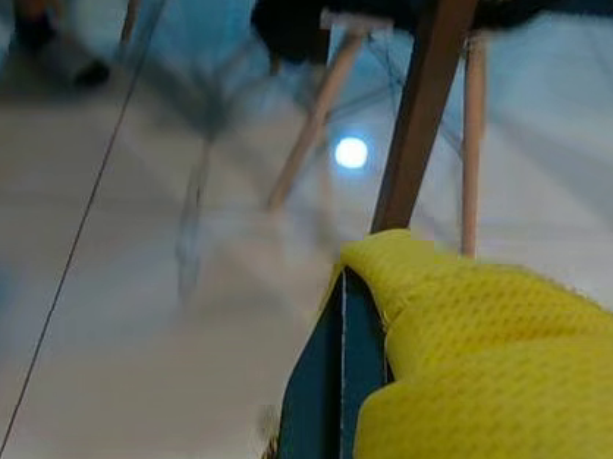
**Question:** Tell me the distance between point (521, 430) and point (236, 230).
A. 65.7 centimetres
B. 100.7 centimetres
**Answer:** B.

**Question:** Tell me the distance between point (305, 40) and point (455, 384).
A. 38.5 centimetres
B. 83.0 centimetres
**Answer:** B.

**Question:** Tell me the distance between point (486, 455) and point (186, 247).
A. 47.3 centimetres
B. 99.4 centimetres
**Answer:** B.

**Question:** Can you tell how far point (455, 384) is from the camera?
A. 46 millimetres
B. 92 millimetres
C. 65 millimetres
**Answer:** C.

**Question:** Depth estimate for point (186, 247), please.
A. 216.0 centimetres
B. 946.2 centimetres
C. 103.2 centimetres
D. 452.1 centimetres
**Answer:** C.

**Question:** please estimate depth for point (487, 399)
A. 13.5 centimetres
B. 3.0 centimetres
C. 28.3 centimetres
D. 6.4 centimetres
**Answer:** D.

